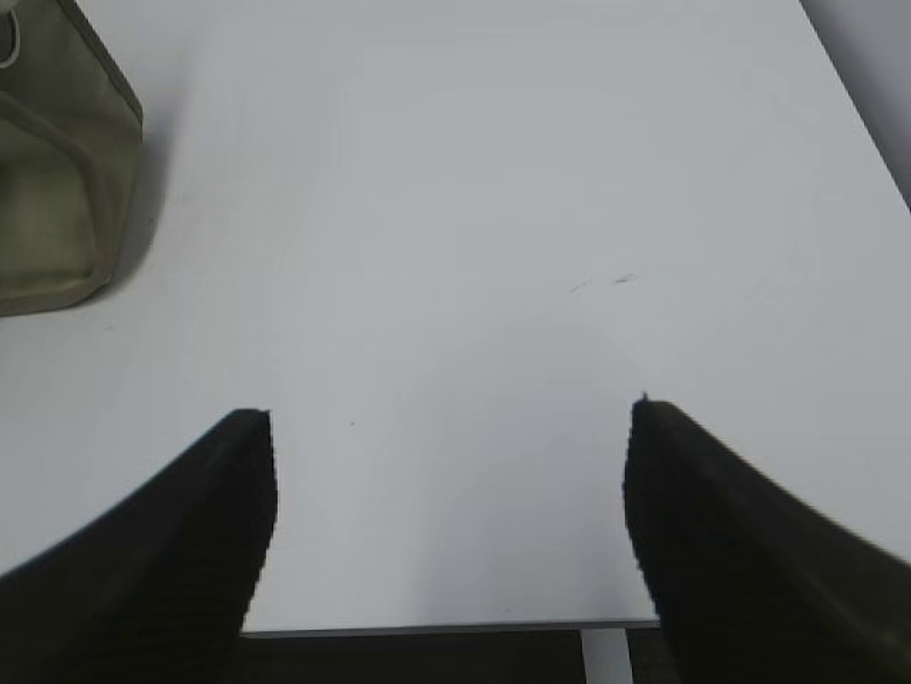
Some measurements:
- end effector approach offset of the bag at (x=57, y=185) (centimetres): 28
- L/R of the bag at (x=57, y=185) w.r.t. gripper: left
